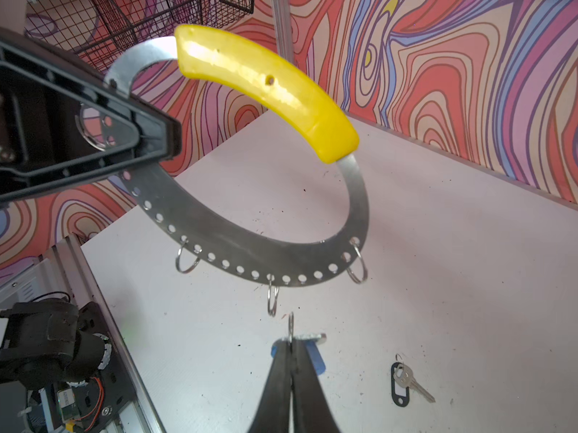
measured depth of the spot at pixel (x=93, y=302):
17.8 inches
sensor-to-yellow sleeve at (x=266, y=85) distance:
3.7 inches
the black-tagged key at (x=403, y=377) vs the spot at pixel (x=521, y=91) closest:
the black-tagged key at (x=403, y=377)
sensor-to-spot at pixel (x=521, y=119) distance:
18.2 inches
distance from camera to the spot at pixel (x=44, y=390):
15.1 inches
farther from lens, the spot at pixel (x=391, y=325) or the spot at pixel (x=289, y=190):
the spot at pixel (x=289, y=190)
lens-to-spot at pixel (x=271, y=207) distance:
21.3 inches
